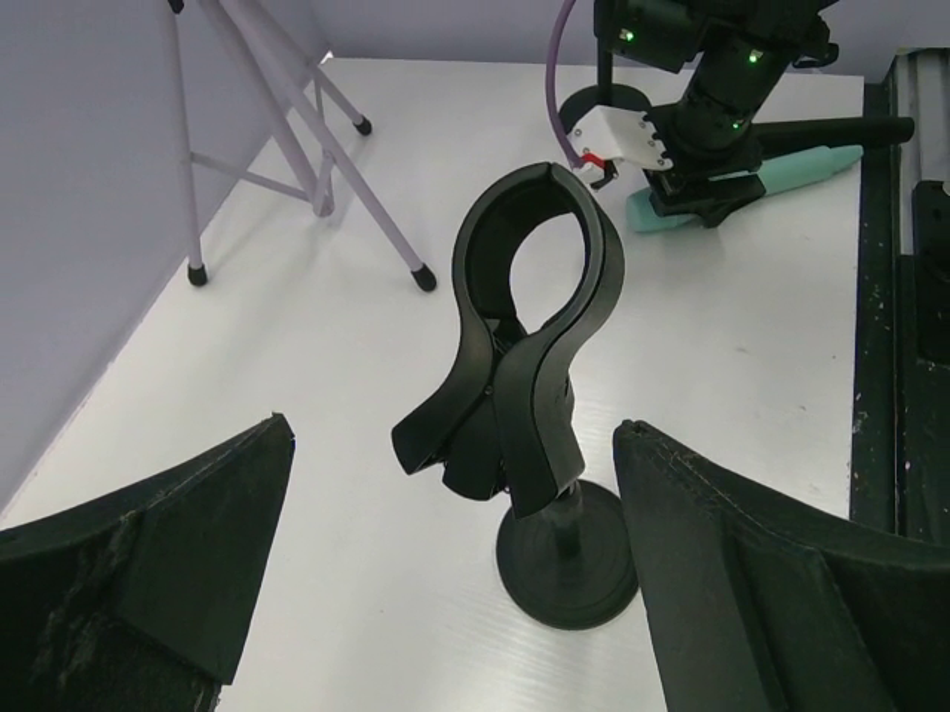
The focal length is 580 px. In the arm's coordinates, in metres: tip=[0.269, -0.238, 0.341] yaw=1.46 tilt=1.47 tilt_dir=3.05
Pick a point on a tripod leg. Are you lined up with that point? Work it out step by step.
Tripod leg: at (423, 278)
Where the gripper would land, going straight down: (477, 480)
Error right in the picture ≈ -0.108 m
Error up in the picture ≈ 0.325 m
Picture right, in the arm's axes = (cos(yaw), sin(yaw)) = (cos(1.46), sin(1.46)) = (0.111, 0.994)
Picture up, in the arm's axes = (-sin(yaw), cos(yaw)) = (-0.994, 0.111)
Move = error right × picture right + error up × picture up = -0.108 × (0.111, 0.994) + 0.325 × (-0.994, 0.111) = (-0.335, -0.071) m
New position = tip + move = (0.269, -0.238) + (-0.335, -0.071) = (-0.066, -0.309) m
Length of the move = √((-0.335)² + (-0.071)²) = 0.342 m
Lined up (within 0.02 m)? 0.342 ≥ 0.02, so no
